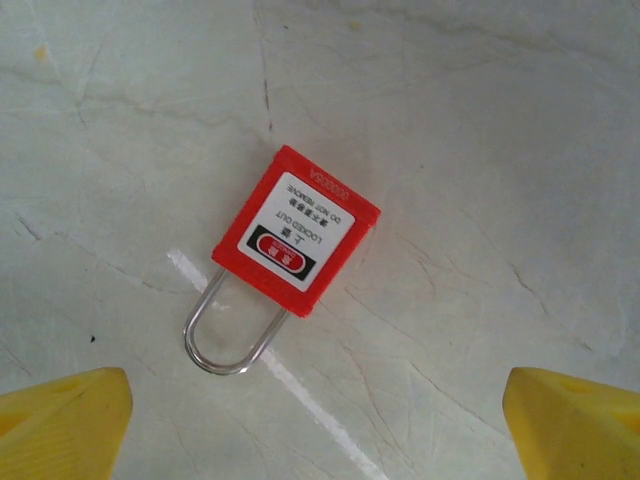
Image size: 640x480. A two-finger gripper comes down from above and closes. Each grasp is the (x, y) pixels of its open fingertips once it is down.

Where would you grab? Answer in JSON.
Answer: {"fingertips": [[227, 179], [366, 275]]}

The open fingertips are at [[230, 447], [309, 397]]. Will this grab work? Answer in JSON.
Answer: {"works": false, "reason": "misses"}

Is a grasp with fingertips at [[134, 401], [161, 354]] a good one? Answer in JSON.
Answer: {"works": false, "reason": "misses"}

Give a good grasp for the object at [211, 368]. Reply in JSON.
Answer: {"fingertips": [[199, 387], [223, 330]]}

